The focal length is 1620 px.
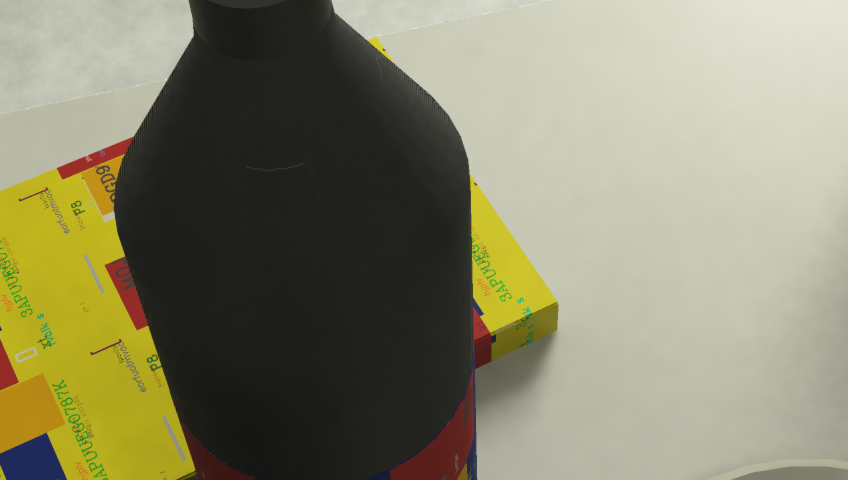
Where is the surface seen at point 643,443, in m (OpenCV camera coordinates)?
(0.083, 0.077, 0.614)

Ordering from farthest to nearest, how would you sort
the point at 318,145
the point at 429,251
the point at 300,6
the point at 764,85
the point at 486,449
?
the point at 764,85, the point at 486,449, the point at 429,251, the point at 318,145, the point at 300,6

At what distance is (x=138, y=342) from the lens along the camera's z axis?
0.625 m

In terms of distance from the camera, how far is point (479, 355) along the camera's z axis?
0.629m

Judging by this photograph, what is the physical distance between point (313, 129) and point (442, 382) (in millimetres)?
101

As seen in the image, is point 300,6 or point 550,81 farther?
point 550,81

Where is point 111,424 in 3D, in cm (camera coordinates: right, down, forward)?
(-11.7, 6.9, 60.4)

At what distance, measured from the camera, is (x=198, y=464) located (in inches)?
18.43

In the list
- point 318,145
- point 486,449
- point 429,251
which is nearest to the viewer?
point 318,145

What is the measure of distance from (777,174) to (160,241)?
37.5cm

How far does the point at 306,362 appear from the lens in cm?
38.4

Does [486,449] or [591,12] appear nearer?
[486,449]

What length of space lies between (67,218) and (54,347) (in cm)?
6.2

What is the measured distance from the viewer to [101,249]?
2.135 feet

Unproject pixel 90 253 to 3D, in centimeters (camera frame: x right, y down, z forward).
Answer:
(-13.4, 0.5, 65.0)

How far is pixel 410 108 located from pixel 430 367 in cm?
7.3

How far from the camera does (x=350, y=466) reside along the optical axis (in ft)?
1.411

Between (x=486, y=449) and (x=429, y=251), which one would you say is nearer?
(x=429, y=251)

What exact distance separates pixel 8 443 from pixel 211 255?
0.266 m

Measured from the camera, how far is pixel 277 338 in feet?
1.228

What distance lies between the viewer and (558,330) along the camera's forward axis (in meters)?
0.644

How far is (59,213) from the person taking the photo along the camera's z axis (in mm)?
662

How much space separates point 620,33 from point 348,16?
99.4 cm
